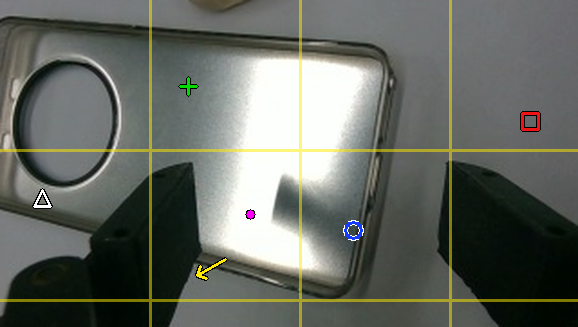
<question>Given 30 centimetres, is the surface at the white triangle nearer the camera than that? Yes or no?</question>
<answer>yes</answer>
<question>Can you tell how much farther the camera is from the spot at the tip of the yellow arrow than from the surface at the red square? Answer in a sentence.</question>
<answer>The camera's distance to the spot at the tip of the yellow arrow is greater than its distance to the surface at the red square by 3.3 centimetres.</answer>
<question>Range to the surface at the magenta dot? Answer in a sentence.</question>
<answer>The surface at the magenta dot has a depth from the camera of 14.4 centimetres.</answer>
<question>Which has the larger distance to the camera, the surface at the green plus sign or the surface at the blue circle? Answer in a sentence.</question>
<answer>Of the surface at the green plus sign and the surface at the blue circle, the camera is farther from the surface at the green plus sign.</answer>
